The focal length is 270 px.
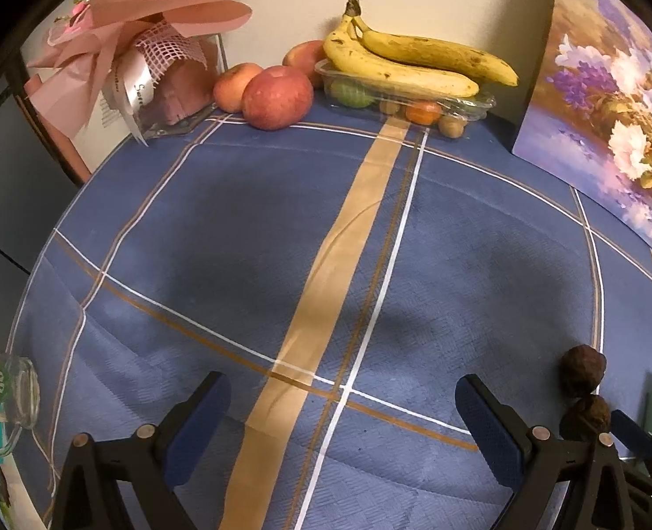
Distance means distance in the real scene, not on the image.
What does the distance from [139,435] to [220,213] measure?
0.178 meters

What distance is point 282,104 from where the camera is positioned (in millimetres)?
230

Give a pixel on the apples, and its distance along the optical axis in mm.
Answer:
[277, 97], 225 mm

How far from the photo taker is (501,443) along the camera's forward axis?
5.6cm

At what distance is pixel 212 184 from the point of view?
8.81 inches

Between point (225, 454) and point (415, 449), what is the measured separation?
0.362 ft

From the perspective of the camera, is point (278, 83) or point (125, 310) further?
point (278, 83)

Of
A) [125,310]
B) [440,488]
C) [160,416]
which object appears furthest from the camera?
[125,310]

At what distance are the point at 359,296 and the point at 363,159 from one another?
0.128 metres

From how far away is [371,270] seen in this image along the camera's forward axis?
171 millimetres

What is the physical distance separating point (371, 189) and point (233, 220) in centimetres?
11.0

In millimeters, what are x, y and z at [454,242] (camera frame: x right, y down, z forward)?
(91, -18, 178)

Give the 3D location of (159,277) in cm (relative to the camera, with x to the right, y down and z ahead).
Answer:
(-12.9, 0.7, 18.0)

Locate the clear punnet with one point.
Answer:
(407, 106)

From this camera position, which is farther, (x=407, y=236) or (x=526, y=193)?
(x=526, y=193)

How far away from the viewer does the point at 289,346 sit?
0.151 metres

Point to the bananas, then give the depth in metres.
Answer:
(407, 68), 0.209 metres

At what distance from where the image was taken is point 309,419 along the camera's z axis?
0.428 feet

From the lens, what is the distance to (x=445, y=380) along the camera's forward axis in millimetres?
135

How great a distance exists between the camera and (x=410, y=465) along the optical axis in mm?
113
